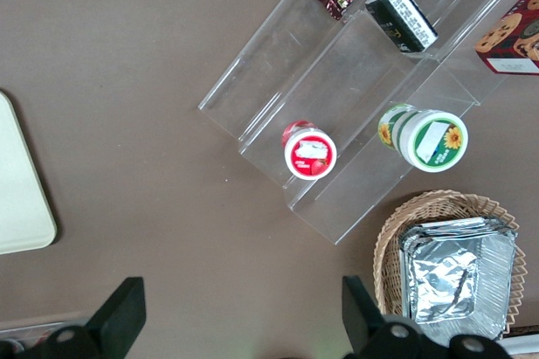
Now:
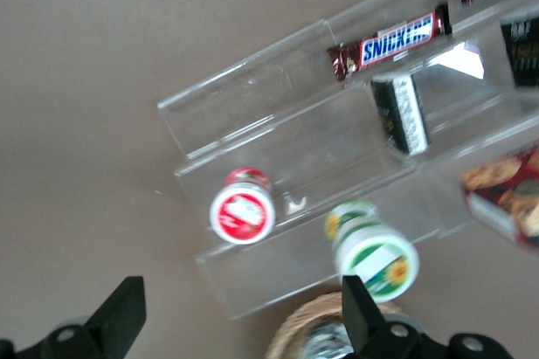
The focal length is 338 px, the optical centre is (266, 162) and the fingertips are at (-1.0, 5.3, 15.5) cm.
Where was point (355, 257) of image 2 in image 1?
[414, 142]
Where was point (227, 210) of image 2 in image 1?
[298, 156]
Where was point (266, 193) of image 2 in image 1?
[321, 130]
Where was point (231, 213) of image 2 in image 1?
[302, 157]
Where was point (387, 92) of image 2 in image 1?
[384, 6]
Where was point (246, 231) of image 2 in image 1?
[320, 166]
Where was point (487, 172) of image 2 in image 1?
[495, 35]
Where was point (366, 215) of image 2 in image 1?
[407, 111]
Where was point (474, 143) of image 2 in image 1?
[474, 19]
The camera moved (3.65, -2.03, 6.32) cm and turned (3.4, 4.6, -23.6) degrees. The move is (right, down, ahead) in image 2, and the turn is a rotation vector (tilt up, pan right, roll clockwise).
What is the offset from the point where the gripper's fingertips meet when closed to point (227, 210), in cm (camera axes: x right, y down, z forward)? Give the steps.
Match in image 1: (298, 156)
Lens distortion: small
With the camera's turn undone = (298, 156) rotated by (-3.4, -4.6, 23.6) degrees = (267, 183)
Shift in x = 267 - 227 = 40 px
Pixels from centre = 267 - 266 = 1 px
Depth = (focal length × move right - pixels from centre × move ahead) / shift = (338 × 3.65 - 1 × 6.32) / 40 = (1233.7 - 6.32) / 40 = 1227.38 / 40 = 30.7 cm
Right of the camera = (x - centre x) × depth / focal length = (227 - 266) × 30.7 / 338 = -3.5 cm
Down from the camera = (y - centre y) × depth / focal length = (210 - 162) × 30.7 / 338 = 4.4 cm
Offset = (right, down, depth) - fingertips = (-3.5, 4.4, 30.7) - (-1.0, 5.3, 15.5) = (-2.5, -0.9, 15.2) cm
Between the fingers? no
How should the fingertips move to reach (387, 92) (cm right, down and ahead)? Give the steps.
Match in image 1: (384, 6)
Lens distortion: small, but there's too little parallax to triangulate reliably
Depth by eye ≈ 30.9 cm
Right of the camera ≈ 11.2 cm
Down from the camera ≈ -6.5 cm
Offset = (right, down, depth) - fingertips = (11.2, -6.5, 30.9) - (-1.0, 5.3, 15.5) = (12.2, -11.8, 15.4) cm
Between the fingers? no
